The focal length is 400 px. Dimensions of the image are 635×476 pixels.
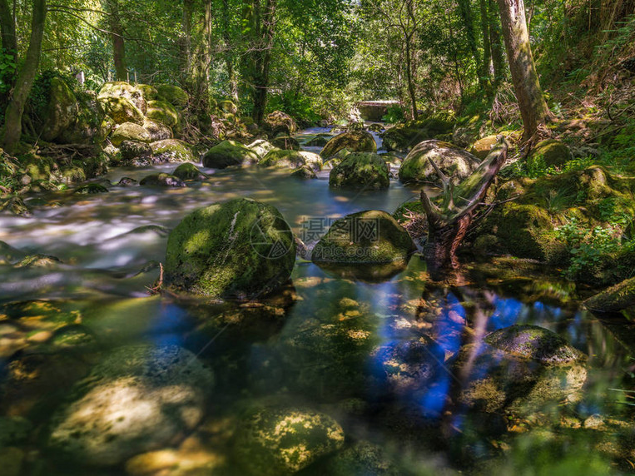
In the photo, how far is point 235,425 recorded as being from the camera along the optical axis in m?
2.52

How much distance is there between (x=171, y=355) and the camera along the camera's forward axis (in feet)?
10.8

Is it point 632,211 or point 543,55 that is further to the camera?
point 543,55

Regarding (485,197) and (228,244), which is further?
(485,197)

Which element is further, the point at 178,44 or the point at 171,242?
the point at 178,44

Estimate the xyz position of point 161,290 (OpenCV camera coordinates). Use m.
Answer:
(-1.67, 0.56, 4.30)

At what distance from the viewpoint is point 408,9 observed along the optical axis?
15.0 metres

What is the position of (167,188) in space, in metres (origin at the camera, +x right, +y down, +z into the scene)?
(-3.55, -1.17, 9.57)

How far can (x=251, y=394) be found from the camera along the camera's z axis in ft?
9.32

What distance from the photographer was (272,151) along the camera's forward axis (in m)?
12.7

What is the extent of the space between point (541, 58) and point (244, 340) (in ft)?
44.1

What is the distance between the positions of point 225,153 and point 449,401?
1114 centimetres

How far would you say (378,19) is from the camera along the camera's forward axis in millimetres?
17389

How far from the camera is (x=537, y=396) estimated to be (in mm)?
2554

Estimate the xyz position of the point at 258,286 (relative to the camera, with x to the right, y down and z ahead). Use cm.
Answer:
(-61, 51, 420)

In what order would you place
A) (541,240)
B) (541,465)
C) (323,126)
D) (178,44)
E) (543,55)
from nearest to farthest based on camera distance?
(541,465)
(541,240)
(178,44)
(543,55)
(323,126)

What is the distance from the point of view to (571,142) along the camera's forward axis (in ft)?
24.2

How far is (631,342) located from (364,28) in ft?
79.2

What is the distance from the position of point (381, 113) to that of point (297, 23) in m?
15.9

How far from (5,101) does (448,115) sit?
14858mm

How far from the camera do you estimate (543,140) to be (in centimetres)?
737

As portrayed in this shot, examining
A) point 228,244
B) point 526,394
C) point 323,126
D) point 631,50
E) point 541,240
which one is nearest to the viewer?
point 526,394

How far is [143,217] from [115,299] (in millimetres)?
3439
